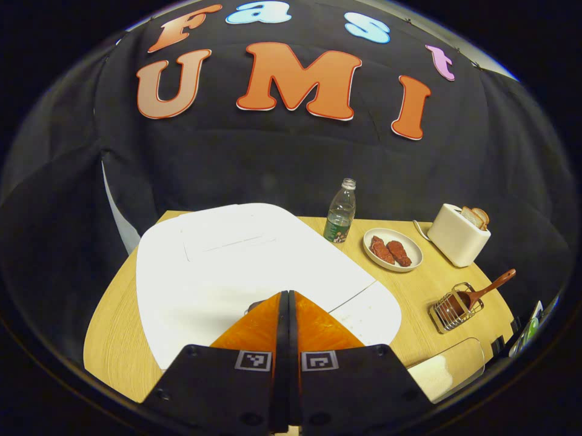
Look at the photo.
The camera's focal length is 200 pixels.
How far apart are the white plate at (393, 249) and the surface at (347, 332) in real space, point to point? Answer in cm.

49.2 cm

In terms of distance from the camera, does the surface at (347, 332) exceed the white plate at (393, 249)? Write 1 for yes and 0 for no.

0

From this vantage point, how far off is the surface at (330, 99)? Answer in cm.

44.2 cm

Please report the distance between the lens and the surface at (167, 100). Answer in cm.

41.1 cm

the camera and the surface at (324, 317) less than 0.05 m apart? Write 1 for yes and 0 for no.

0

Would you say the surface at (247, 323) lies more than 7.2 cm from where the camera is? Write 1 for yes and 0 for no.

1

